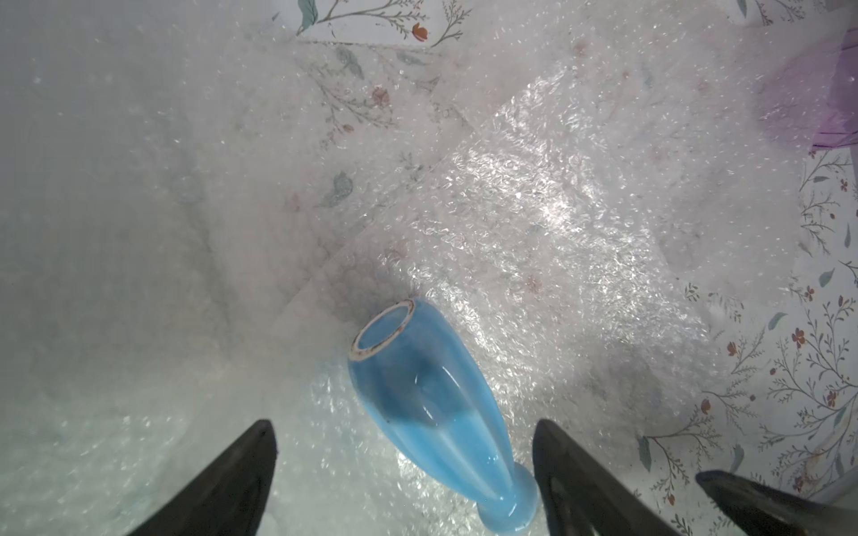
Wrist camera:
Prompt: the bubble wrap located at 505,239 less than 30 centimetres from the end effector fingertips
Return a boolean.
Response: True

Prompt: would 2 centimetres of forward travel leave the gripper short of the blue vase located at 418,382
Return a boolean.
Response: True

